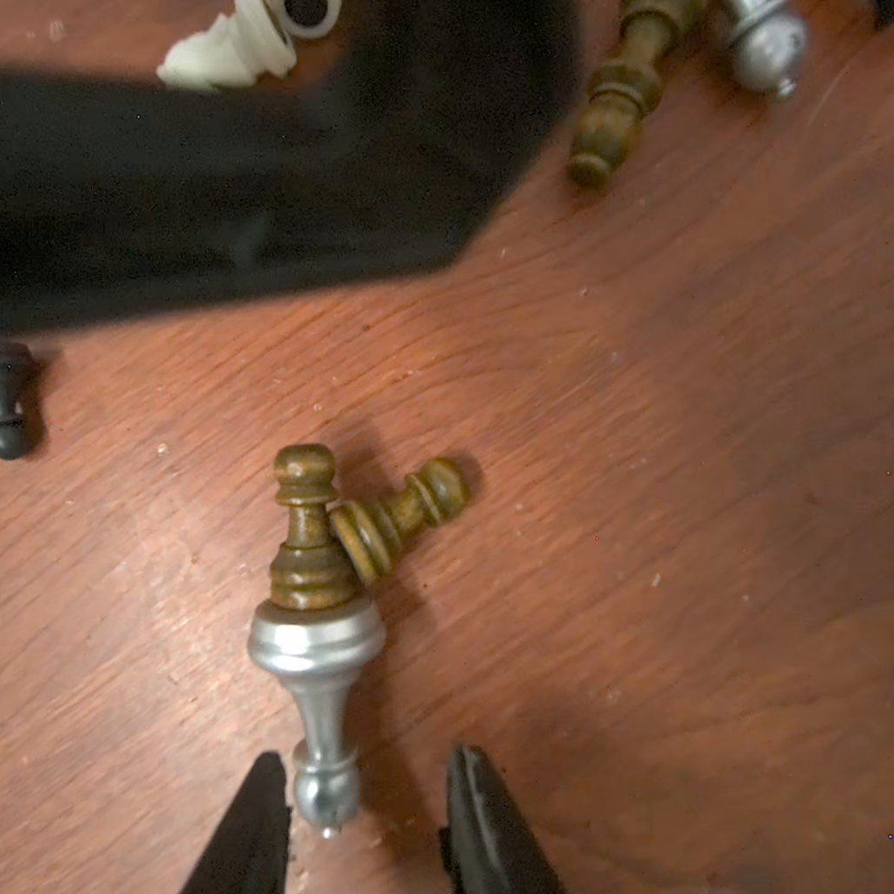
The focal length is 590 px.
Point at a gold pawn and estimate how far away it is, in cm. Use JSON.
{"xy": [371, 525], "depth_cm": 11.1}
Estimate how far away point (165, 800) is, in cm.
12.0
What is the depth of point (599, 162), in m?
0.118
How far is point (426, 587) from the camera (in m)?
0.118
